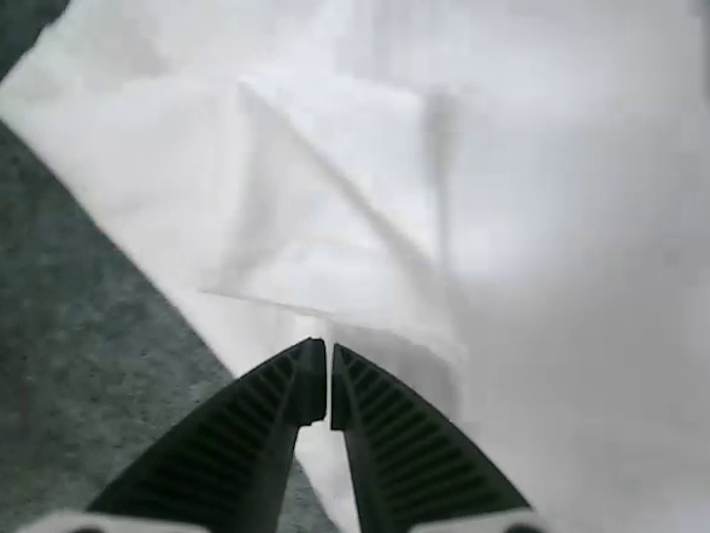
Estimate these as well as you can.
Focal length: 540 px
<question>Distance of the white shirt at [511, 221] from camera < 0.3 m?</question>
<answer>Yes</answer>
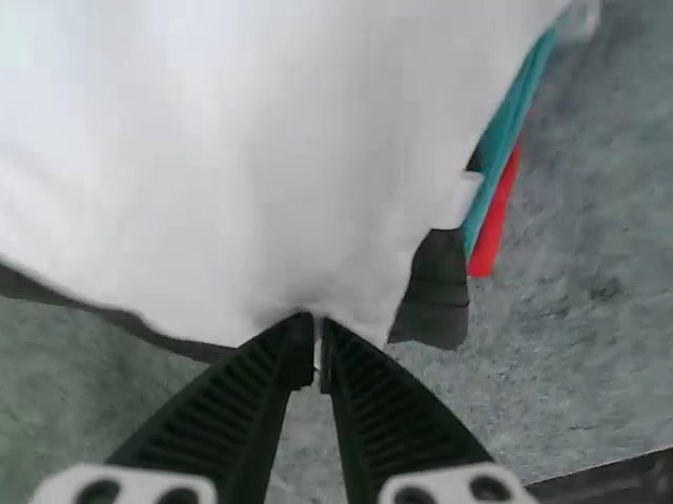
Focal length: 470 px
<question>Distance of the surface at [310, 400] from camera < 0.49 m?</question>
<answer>Yes</answer>
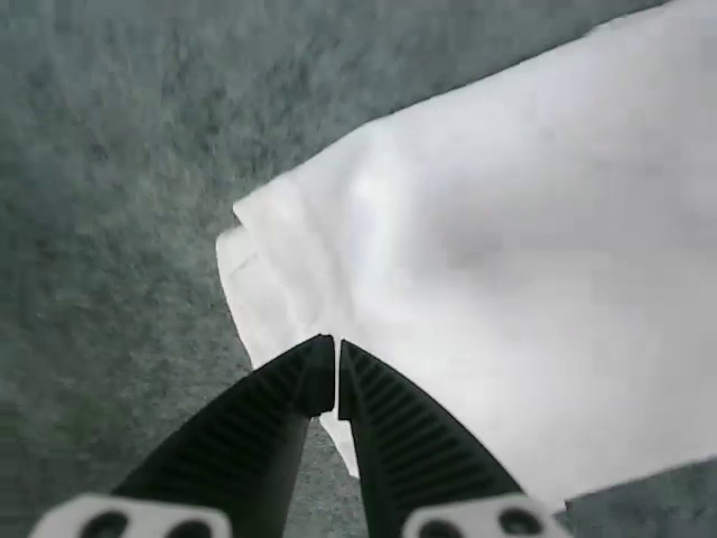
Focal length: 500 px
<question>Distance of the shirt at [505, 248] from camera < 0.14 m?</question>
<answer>No</answer>
